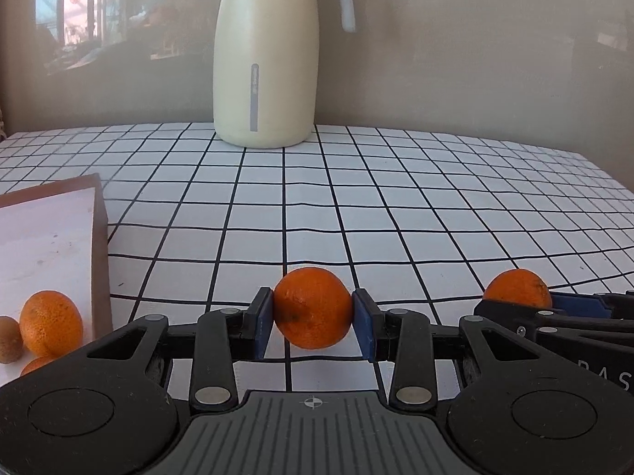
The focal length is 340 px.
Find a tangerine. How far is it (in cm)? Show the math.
Location: (312, 303)
Opposite edges: (310, 266), (315, 348)
Size in the image = √((315 - 310)² + (348 - 266)²) = 82 px
Physical size ≈ 3.5 cm
Distance from the camera = focal length · physical size / size in the image = 340 · 3.5 / 82 = 14.5 cm
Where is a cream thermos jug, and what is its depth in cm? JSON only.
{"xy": [266, 36], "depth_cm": 33.6}
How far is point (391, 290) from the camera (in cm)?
21.9
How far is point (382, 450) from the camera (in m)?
0.05
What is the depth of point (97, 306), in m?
0.14
